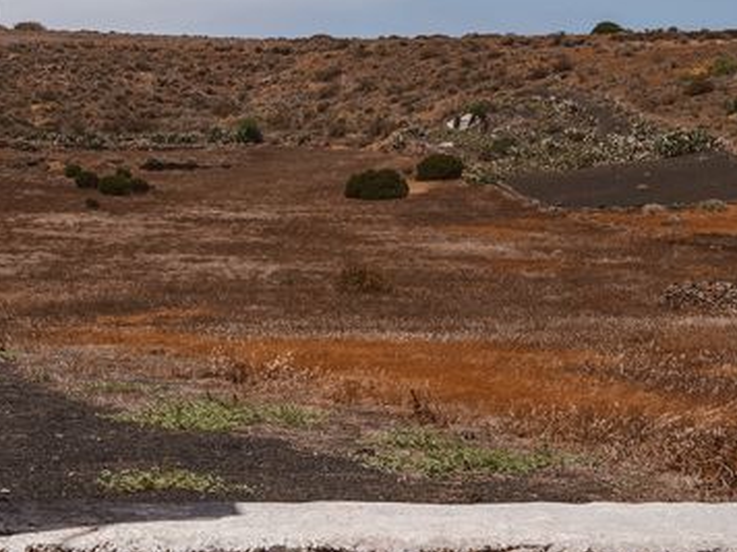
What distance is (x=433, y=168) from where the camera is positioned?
181 ft

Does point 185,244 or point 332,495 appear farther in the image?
point 185,244

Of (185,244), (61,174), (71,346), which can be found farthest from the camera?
(61,174)

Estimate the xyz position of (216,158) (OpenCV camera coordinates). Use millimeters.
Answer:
(-5432, -4209, 63032)

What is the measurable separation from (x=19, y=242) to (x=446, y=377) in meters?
23.5

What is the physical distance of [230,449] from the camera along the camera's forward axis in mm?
12485

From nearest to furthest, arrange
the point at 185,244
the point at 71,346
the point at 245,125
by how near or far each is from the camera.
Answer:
1. the point at 71,346
2. the point at 185,244
3. the point at 245,125

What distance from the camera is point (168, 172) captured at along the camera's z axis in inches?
2275

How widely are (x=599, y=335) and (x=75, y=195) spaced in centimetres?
3032

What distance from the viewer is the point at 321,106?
78173 mm

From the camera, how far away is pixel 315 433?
13.8 meters

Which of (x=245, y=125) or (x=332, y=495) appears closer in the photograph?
(x=332, y=495)

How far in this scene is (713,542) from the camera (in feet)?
15.0

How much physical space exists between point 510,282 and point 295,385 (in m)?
16.3

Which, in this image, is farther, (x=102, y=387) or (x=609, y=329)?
(x=609, y=329)

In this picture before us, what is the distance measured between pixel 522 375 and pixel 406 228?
26.8 m

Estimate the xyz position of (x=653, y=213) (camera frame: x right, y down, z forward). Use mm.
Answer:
(7499, -1664, 47929)

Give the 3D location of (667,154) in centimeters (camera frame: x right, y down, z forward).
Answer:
(971, -401, 5898)

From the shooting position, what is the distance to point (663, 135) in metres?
61.6

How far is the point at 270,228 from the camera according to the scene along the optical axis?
145 ft

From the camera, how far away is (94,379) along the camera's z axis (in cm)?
1709

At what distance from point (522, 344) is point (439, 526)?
675 inches

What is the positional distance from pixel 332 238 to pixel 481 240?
3567 millimetres
